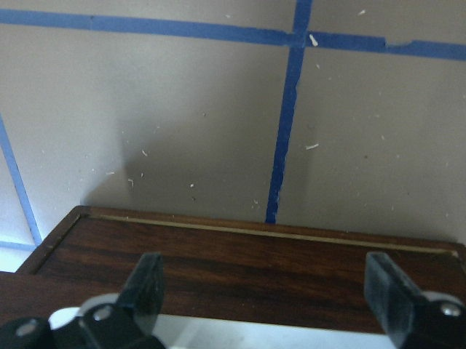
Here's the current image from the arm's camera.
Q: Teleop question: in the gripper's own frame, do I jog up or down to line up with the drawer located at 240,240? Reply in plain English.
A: It's down.
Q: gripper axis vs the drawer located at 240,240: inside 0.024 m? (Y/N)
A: N
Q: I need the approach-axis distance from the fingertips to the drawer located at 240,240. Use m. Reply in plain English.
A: Something like 0.122 m.
